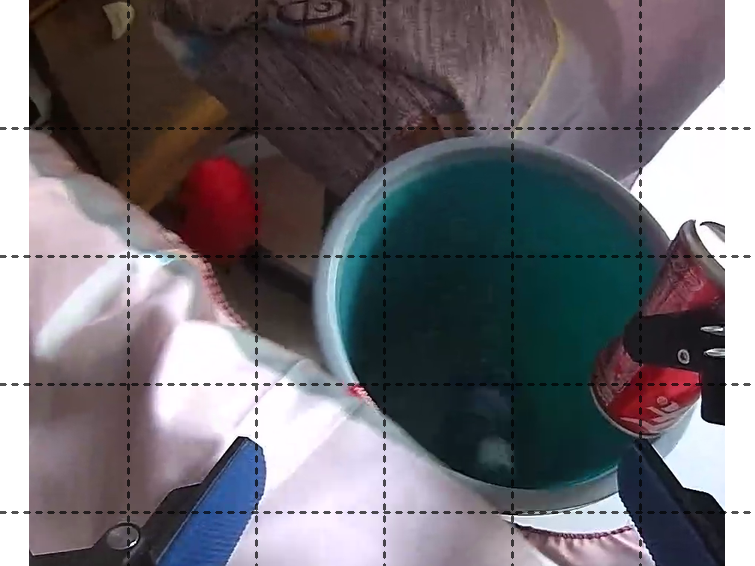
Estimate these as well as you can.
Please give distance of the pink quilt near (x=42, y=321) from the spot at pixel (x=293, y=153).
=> It comes to 0.251 metres.
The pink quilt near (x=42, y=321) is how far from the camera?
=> Its depth is about 0.136 metres.
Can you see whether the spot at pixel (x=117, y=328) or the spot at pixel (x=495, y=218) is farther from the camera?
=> The spot at pixel (x=495, y=218), by depth.
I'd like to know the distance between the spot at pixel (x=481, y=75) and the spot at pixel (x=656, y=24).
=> I get 0.290 metres.
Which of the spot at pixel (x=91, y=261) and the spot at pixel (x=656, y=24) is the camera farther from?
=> The spot at pixel (x=656, y=24) lies farther out.
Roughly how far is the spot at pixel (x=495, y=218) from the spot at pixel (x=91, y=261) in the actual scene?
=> Best guess: 0.273 metres.
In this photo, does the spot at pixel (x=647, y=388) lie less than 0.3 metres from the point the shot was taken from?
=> Yes
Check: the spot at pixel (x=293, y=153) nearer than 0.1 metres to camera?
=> No
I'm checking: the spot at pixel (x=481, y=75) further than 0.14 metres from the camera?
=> Yes
